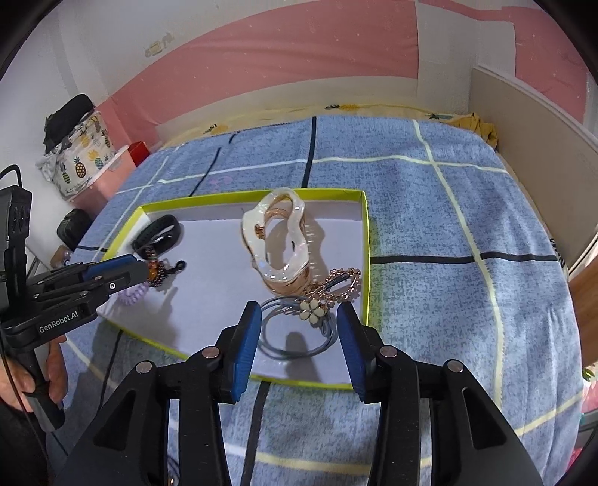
By my estimate, point (162, 248) is 22.1 centimetres from the camera.
Between point (451, 179) and point (117, 173), the distance is 156.4 centimetres.
The camera sees point (398, 295) at a depth of 15.4 centimetres.
The depth at point (224, 387) is 6.4 centimetres.
Straight-line distance, point (224, 387) to point (227, 380): 0.3 centimetres.
The estimated distance from point (398, 295) to point (162, 248) is 23.4 centimetres.
Of the pair point (117, 173) and point (422, 73), the one farther out is point (117, 173).
Comparing point (451, 179) with point (227, 380), the object at greater depth is point (451, 179).
